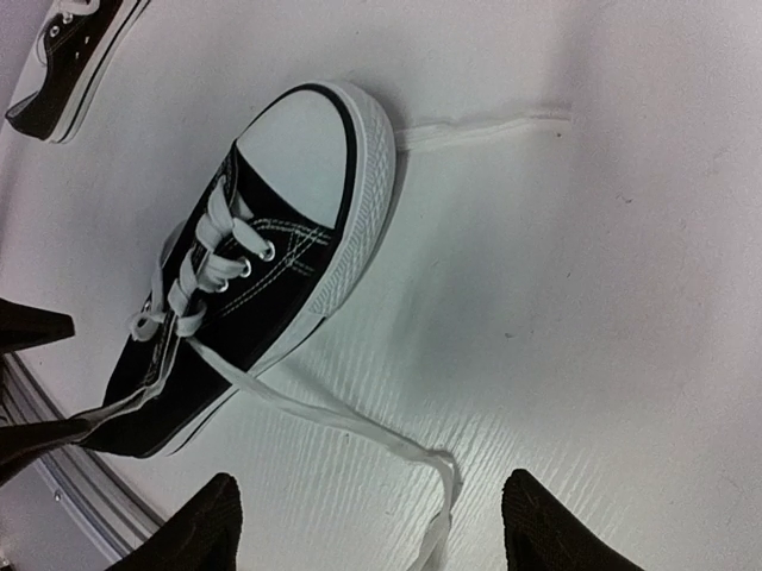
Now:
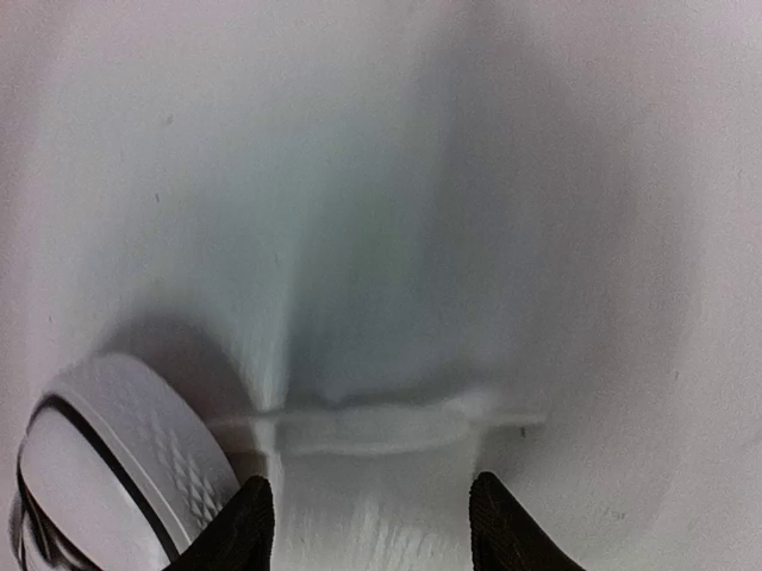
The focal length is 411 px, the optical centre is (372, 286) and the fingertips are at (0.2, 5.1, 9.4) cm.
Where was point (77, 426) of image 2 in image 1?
[330, 98]
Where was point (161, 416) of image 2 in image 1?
[374, 108]
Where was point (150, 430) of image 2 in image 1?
[370, 110]
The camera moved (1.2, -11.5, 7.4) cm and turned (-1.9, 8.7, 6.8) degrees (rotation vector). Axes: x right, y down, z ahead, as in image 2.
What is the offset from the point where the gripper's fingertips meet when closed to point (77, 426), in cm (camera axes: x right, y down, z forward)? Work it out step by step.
Same point in image 1: (330, 98)
Lens distortion: too large to triangulate
Estimated depth ≈ 7.5 cm
Right of the camera ≈ -6.9 cm
Down from the camera ≈ 3.3 cm
From the fingertips = (right, down, depth) − fingertips = (-6.9, 3.3, 7.5) − (0.2, 5.1, 9.4) = (-7.1, -1.8, -1.9) cm
If I closed now, would that point be between the fingertips? no
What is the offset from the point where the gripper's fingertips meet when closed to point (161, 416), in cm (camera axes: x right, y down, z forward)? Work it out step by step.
Same point in image 1: (374, 108)
Lens distortion: too large to triangulate
Estimated depth ≈ 8.6 cm
Right of the camera ≈ -5.0 cm
Down from the camera ≈ 3.1 cm
From the fingertips = (right, down, depth) − fingertips = (-5.0, 3.1, 8.6) − (0.2, 5.1, 9.4) = (-5.2, -2.0, -0.8) cm
If I closed now, would that point be between the fingertips? no
